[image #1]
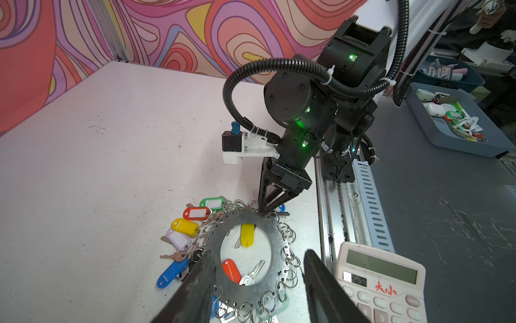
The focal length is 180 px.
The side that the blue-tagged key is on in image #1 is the left.
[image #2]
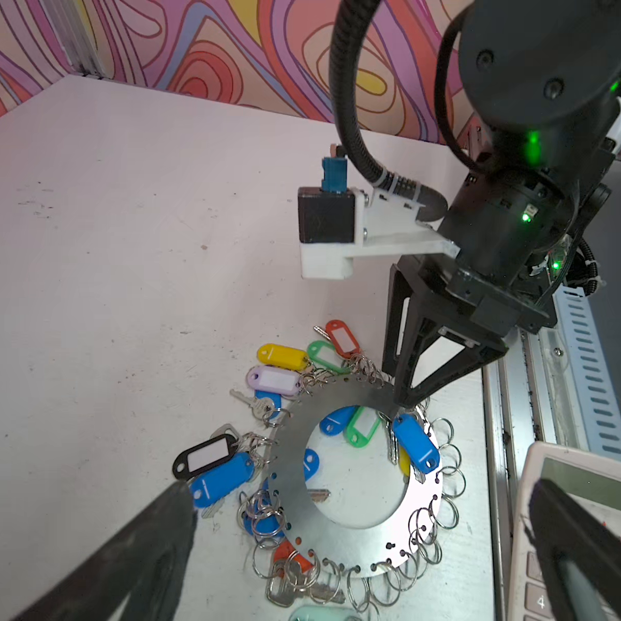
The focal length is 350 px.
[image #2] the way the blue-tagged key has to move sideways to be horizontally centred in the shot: left.
